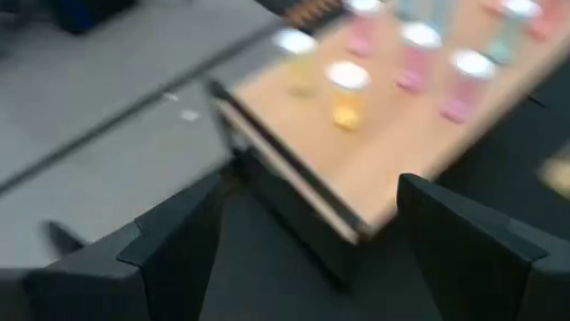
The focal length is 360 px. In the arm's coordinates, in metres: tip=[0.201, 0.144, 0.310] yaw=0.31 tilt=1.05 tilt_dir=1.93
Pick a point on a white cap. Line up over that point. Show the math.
White cap: pixel (348, 75)
Spot straight below the gripper: (320, 318)
Offset right in the picture ≈ 0.033 m
Offset up in the picture ≈ 0.164 m
Picture right, in the arm's axes = (cos(yaw), sin(yaw)) = (cos(0.31), sin(0.31)) = (0.952, 0.305)
Picture up, in the arm's axes = (-sin(yaw), cos(yaw)) = (-0.305, 0.952)
Move = offset right * picture right + offset up * picture up = 0.033 * (0.952, 0.305) + 0.164 * (-0.305, 0.952) = (-0.019, 0.166) m
Goal = tip + move = (0.201, 0.144) + (-0.019, 0.166) = (0.182, 0.310) m
Distance to move = sqrt((-0.019)^2 + 0.166^2) = 0.167 m
Already lined up (within 0.02 m)? 0.167 >= 0.02, so no
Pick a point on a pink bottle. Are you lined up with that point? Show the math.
Pink bottle: pixel (475, 68)
Spot straight below the gripper: (320, 318)
Offset right in the picture ≈ 0.135 m
Offset up in the picture ≈ 0.164 m
Picture right, in the arm's axes = (cos(yaw), sin(yaw)) = (cos(0.31), sin(0.31)) = (0.952, 0.305)
Picture up, in the arm's axes = (-sin(yaw), cos(yaw)) = (-0.305, 0.952)
Move = offset right * picture right + offset up * picture up = 0.135 * (0.952, 0.305) + 0.164 * (-0.305, 0.952) = (0.078, 0.197) m
Goal = tip + move = (0.201, 0.144) + (0.078, 0.197) = (0.279, 0.341) m
Distance to move = sqrt(0.078^2 + 0.197^2) = 0.212 m
Lined up (within 0.02 m)? 0.212 >= 0.02, so no
